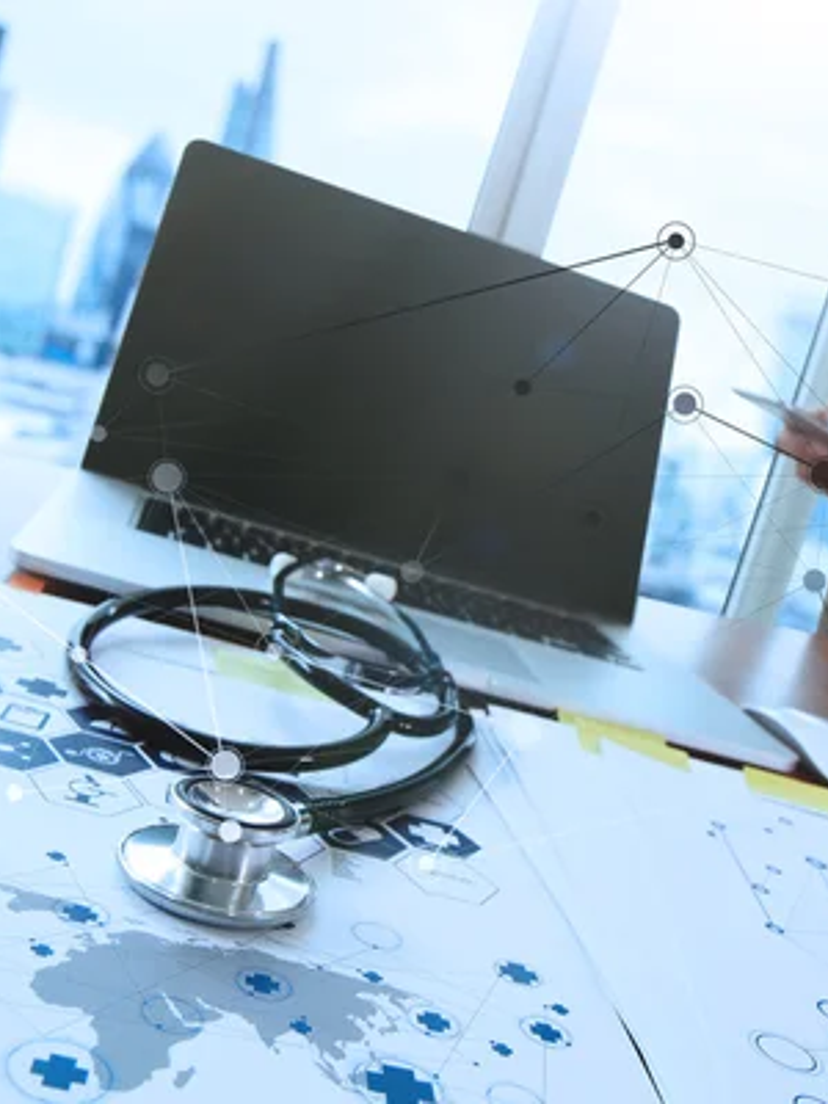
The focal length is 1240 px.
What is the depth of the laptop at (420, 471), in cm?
49.6
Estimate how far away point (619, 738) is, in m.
0.444
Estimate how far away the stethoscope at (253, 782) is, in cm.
31.4
